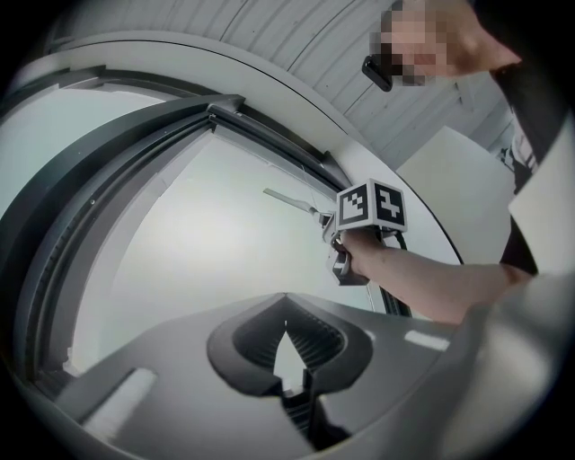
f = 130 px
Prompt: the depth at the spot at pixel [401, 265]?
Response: The distance from the camera to the spot at pixel [401, 265] is 13.5 centimetres.

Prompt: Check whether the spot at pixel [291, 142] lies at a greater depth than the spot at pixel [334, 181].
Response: Yes

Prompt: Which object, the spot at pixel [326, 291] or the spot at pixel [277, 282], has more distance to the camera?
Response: For the spot at pixel [326, 291] versus the spot at pixel [277, 282], the deeper object is the spot at pixel [326, 291].

